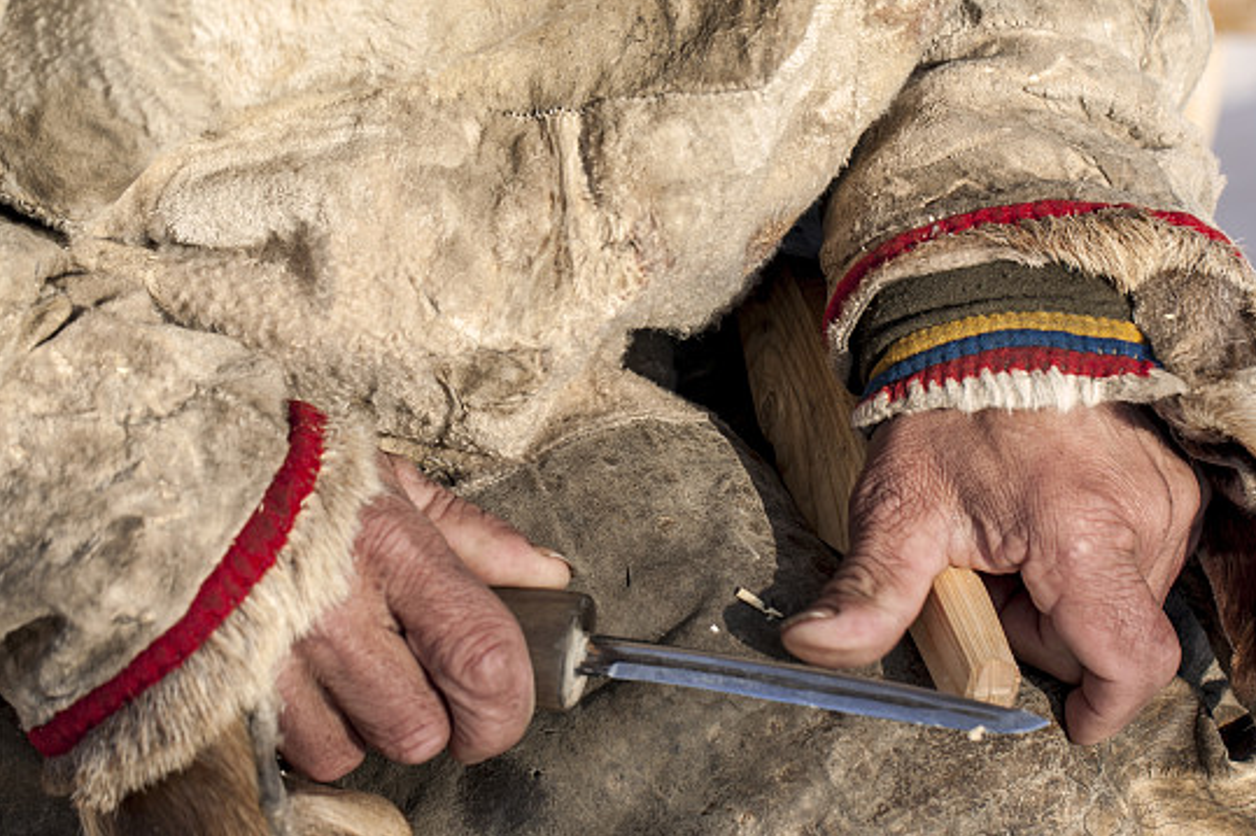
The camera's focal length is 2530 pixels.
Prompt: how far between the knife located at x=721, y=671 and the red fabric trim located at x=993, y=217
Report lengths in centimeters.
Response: 16.6 cm

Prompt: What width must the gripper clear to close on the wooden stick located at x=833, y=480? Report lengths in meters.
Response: 0.025 m

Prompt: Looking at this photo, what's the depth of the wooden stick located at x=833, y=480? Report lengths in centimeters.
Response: 85.5 cm

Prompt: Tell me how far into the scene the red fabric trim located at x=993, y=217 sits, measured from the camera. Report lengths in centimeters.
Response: 78.3 cm

